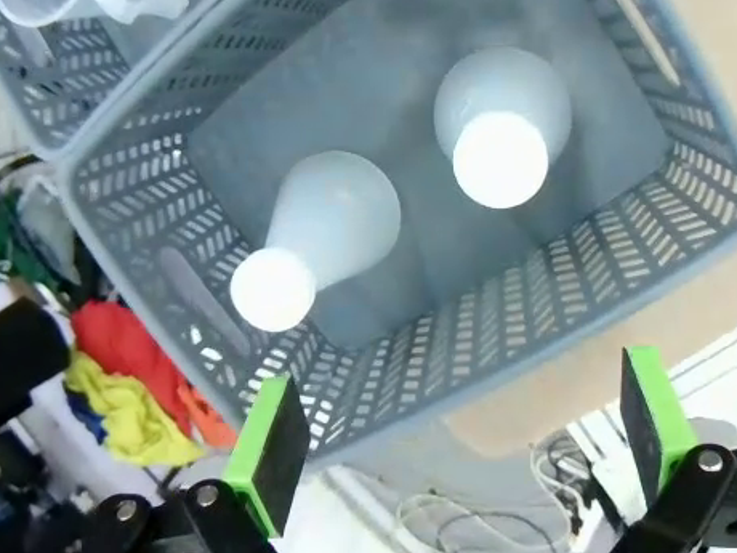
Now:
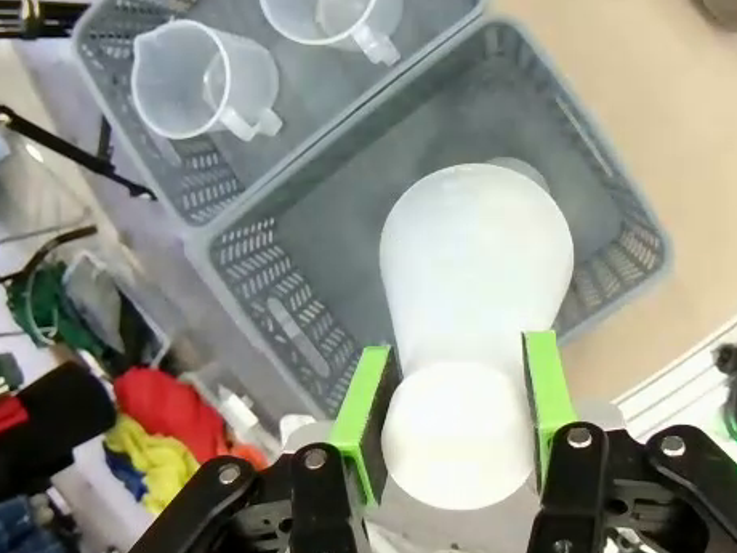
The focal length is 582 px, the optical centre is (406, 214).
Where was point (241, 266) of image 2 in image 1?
[122, 204]
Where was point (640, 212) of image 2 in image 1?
[716, 137]
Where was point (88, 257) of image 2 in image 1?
[42, 183]
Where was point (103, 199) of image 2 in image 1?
hidden
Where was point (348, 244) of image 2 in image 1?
[282, 169]
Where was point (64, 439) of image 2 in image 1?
[14, 385]
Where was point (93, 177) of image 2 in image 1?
hidden
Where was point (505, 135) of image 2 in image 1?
[505, 17]
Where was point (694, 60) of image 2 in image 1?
out of view
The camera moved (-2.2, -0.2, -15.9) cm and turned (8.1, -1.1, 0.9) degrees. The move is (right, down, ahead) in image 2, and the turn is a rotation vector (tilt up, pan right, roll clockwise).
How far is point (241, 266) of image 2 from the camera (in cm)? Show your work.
Same point in image 1: (122, 204)
Lens distortion: too large to triangulate
Depth ≈ 48.2 cm
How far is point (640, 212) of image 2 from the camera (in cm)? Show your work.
Same point in image 1: (716, 137)
Lens distortion: too large to triangulate
Depth ≈ 40.5 cm
